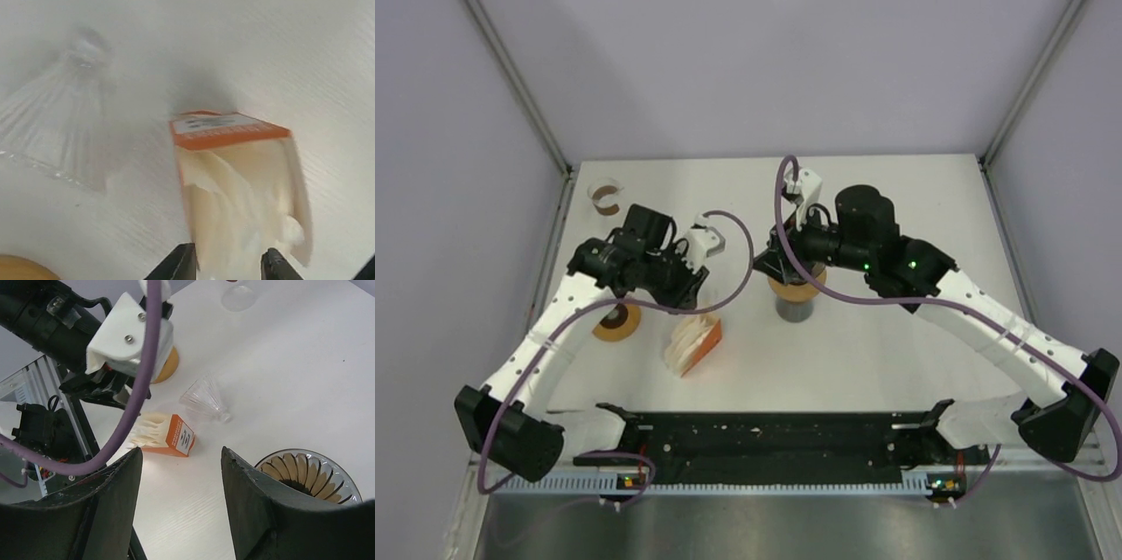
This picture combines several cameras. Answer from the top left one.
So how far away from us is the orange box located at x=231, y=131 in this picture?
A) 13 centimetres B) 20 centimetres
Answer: B
